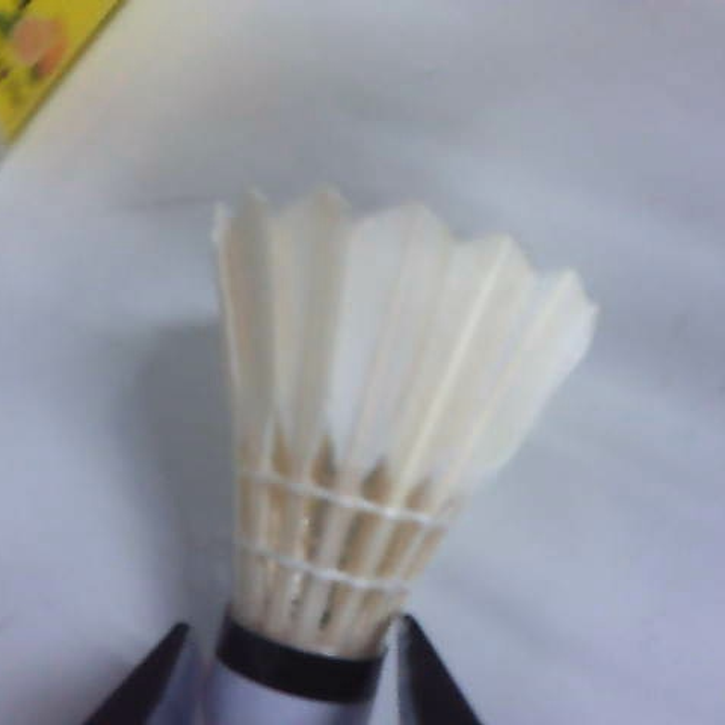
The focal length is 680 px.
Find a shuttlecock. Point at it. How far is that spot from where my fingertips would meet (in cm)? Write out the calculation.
Where the fingertips would meet: at (297, 639), depth: about 9.5 cm
Shuttlecock: at (401, 351), depth: about 9.2 cm
Ahead = object depth - fingertip depth = 9.2 - 9.5 = -0.3 cm
Right of the fingertips: about 1.4 cm
Down from the fingertips: about -4.0 cm
Distance = sqrt(ahead^2 + right^2 + down^2) = sqrt((-0.3)^2 + 1.4^2 + (-4.0)^2) = 4.2 cm
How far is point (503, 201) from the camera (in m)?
0.158
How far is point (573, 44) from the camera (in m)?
0.174
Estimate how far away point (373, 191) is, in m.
0.162
